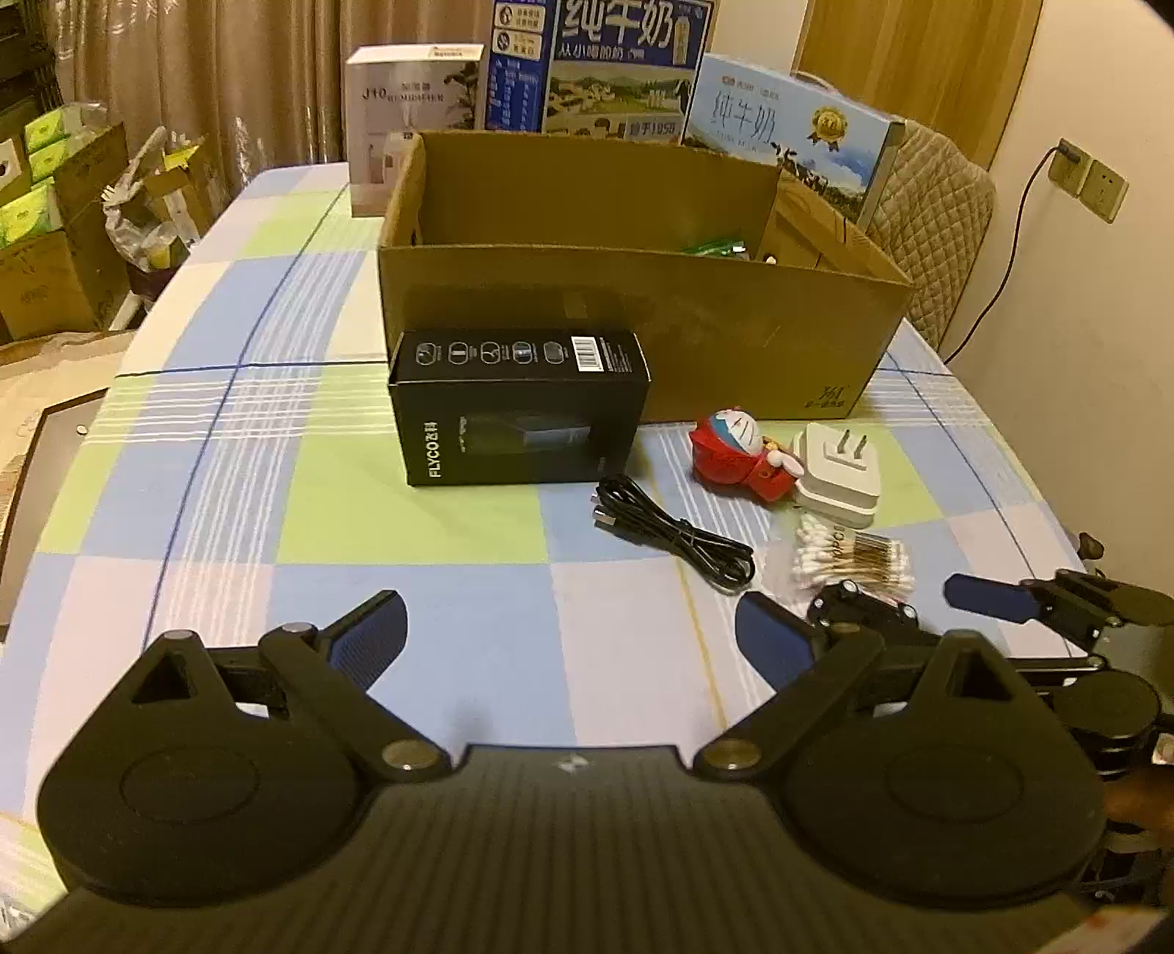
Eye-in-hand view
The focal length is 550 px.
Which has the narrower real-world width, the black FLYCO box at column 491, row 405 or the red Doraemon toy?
The red Doraemon toy.
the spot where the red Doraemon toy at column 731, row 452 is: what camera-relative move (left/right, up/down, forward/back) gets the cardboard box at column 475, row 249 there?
Right 5.4 in, down 3.7 in, forward 2.3 in.
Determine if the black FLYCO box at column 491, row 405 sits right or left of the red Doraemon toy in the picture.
Left.
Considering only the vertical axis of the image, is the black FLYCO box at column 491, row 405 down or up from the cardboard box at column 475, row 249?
Down.
